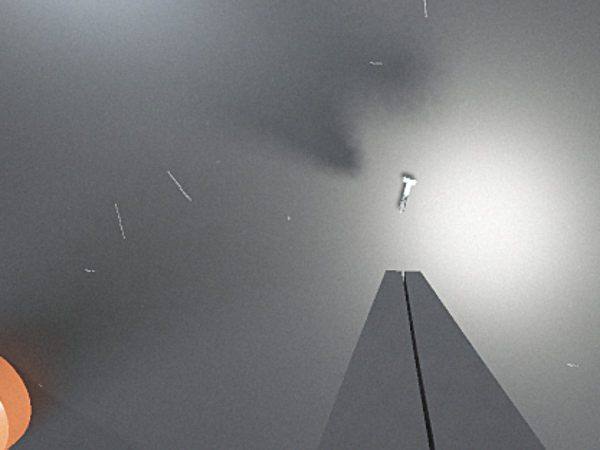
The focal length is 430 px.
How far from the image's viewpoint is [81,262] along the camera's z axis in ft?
0.924

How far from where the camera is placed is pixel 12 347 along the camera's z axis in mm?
312

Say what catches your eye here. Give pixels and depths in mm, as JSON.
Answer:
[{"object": "bolt", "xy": [406, 191], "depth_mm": 219}]

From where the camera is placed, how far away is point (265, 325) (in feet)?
0.881

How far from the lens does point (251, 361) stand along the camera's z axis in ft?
0.914

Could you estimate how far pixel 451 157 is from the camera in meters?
0.213

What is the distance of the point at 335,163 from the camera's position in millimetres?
228

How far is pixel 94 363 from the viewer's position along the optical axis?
30.3 centimetres

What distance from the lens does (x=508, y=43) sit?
191 millimetres
